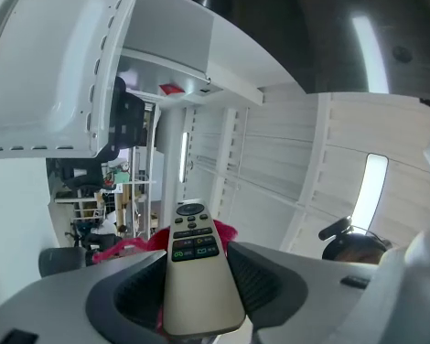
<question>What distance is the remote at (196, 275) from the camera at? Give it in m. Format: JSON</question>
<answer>{"value_m": 0.09}</answer>
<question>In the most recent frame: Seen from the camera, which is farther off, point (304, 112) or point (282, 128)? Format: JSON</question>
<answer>{"value": "point (282, 128)"}</answer>
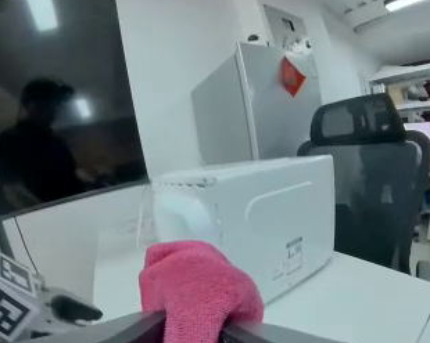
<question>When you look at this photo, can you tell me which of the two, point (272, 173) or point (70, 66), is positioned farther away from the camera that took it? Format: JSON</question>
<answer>{"value": "point (70, 66)"}</answer>
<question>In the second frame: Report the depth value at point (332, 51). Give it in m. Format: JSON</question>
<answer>{"value_m": 1.81}</answer>
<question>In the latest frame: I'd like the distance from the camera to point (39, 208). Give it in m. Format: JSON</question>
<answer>{"value_m": 0.43}</answer>
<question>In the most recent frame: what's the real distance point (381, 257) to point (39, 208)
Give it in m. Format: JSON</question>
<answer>{"value_m": 1.10}</answer>
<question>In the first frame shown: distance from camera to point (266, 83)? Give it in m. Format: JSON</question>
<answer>{"value_m": 1.64}</answer>
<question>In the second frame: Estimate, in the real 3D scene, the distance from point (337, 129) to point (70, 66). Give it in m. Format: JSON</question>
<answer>{"value_m": 0.91}</answer>
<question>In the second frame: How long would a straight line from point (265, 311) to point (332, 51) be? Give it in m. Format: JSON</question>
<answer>{"value_m": 2.29}</answer>
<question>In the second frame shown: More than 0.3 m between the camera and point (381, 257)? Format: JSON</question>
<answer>{"value": true}</answer>
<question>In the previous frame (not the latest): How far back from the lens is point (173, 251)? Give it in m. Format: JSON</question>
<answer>{"value_m": 0.10}</answer>
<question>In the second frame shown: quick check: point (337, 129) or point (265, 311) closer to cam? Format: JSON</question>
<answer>{"value": "point (265, 311)"}</answer>
